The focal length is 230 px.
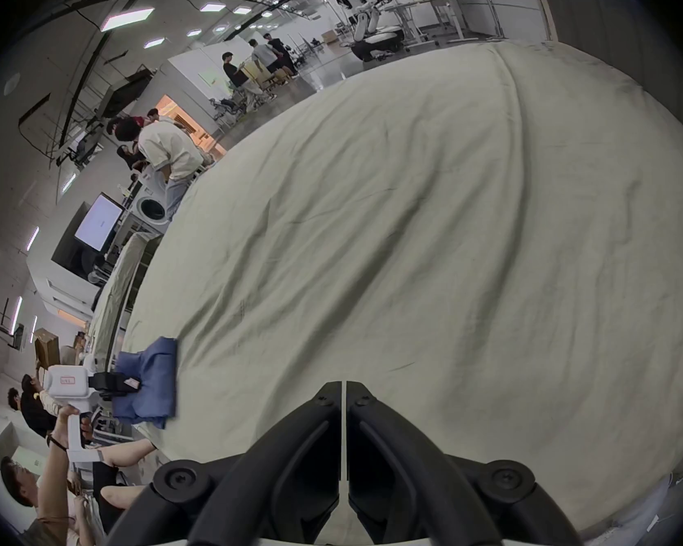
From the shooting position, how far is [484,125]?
0.810 ft

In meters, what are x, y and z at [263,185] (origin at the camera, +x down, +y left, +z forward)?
(-0.188, 0.164, 0.457)

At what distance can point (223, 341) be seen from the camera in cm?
28.0

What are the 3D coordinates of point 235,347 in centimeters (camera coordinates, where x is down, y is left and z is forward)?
(9.2, 13.5, 26.4)

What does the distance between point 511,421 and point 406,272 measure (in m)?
0.15

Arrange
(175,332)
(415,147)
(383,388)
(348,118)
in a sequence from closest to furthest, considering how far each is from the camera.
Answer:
(383,388)
(415,147)
(175,332)
(348,118)

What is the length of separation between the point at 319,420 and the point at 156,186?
115.80 inches

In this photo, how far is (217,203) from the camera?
58.0 centimetres

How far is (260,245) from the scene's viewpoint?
33.8cm

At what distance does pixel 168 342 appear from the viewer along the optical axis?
34.2 cm

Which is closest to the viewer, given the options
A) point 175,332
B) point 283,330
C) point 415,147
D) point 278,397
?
point 278,397

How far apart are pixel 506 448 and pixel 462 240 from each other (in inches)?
6.75

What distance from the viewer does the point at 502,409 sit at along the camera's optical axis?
0.11 m

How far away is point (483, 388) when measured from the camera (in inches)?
5.03

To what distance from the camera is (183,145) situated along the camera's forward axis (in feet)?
4.36

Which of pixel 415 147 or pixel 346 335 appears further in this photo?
pixel 415 147

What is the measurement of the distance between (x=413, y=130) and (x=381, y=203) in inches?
6.49

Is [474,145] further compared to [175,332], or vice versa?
[175,332]

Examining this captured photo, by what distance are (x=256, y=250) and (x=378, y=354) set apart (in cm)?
24.8

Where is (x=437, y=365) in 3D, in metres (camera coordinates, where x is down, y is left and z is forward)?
(0.067, -0.071, 0.152)

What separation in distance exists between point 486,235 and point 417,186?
0.10 m

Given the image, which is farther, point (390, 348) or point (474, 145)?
point (474, 145)

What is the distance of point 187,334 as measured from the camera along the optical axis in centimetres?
34.3
